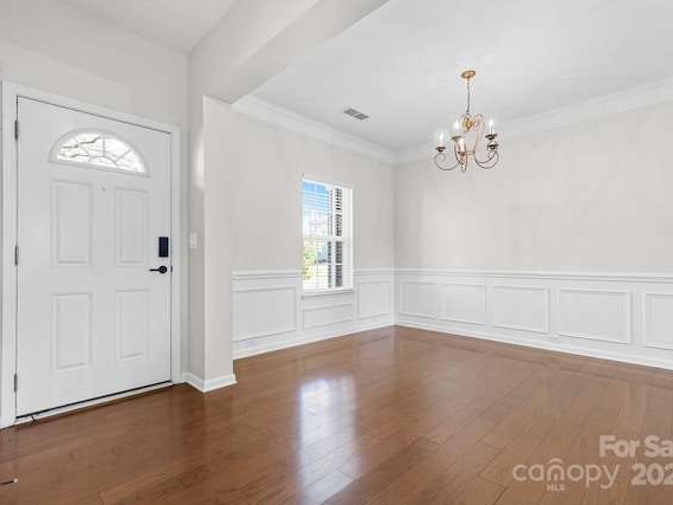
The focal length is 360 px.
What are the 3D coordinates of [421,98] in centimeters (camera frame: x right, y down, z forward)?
(92, -165, 387)

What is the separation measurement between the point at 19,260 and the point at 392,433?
2.63 meters

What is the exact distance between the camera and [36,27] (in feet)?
8.01

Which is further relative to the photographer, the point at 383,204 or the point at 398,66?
the point at 383,204

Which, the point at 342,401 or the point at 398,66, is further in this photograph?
the point at 398,66

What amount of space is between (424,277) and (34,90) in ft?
15.4

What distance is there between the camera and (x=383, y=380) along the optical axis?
3.18 m

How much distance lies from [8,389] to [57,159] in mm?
1533

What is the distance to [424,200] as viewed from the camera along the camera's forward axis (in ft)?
17.7

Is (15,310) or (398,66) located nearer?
(15,310)

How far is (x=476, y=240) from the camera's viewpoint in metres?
4.84

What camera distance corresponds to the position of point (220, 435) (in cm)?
220

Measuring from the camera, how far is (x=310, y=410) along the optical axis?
8.37 feet

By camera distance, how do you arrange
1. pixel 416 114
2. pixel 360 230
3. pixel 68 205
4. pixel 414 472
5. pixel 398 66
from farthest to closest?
pixel 360 230 → pixel 416 114 → pixel 398 66 → pixel 68 205 → pixel 414 472

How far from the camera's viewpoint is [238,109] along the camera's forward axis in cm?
390

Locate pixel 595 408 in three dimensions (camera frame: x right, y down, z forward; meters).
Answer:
(1.86, 1.12, 2.56)

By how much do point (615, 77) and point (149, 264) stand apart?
178 inches

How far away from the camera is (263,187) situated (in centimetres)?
411

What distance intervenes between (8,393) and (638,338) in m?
5.30

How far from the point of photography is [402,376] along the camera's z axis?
3274 mm

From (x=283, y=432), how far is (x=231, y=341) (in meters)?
1.09

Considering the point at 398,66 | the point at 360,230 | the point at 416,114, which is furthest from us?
the point at 360,230

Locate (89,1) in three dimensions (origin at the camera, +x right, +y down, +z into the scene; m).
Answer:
(-1.71, -1.74, 2.54)
